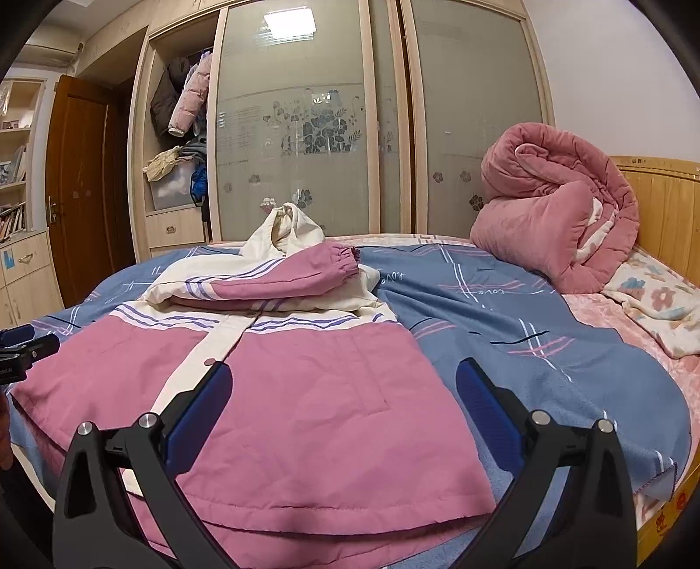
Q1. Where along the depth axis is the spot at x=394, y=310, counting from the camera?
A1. 46.4cm

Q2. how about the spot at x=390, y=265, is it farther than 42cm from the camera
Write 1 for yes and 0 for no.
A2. 1

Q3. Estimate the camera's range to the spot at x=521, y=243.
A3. 62.8cm

